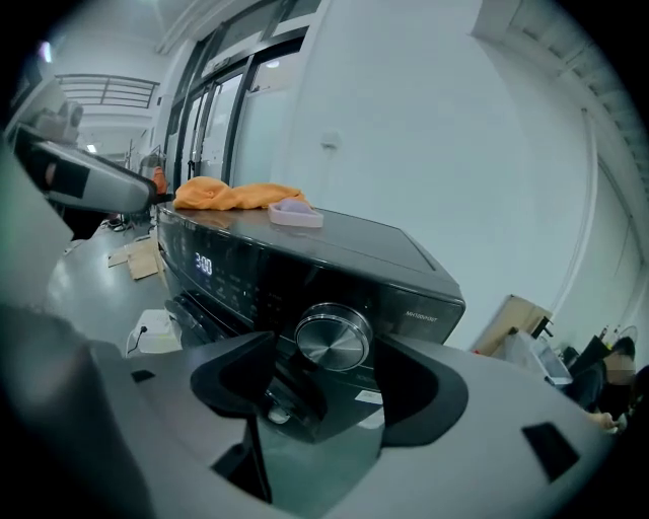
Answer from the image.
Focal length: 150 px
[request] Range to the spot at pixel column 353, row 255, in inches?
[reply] approx. 5.7 in
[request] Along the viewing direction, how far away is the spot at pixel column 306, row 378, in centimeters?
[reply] approx. 16.7 cm
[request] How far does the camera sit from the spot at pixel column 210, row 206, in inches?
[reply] approx. 9.3 in
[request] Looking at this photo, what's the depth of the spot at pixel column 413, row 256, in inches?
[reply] approx. 7.6 in
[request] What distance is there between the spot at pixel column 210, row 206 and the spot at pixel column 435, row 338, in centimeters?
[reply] approx. 37.0 cm
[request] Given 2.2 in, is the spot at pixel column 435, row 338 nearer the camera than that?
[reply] nope
